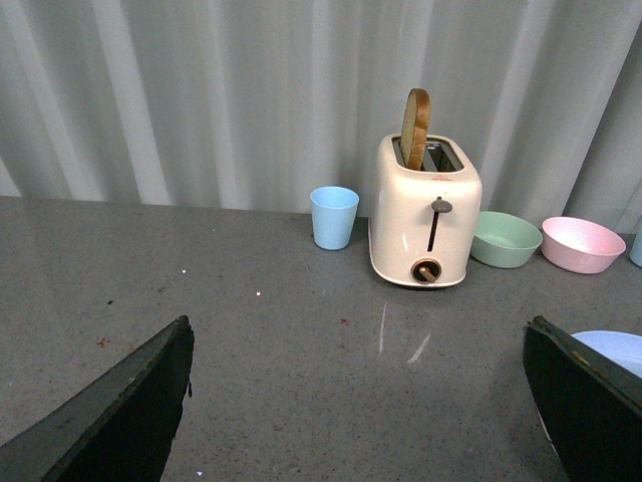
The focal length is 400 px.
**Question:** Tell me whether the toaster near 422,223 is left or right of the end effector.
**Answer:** Right

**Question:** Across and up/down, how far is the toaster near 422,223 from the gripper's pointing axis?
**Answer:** Right 12.2 centimetres, down 16.0 centimetres

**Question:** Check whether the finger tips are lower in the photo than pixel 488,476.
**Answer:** No

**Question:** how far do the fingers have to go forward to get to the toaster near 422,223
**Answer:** 37.9 centimetres

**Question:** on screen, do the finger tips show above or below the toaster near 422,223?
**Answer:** Below

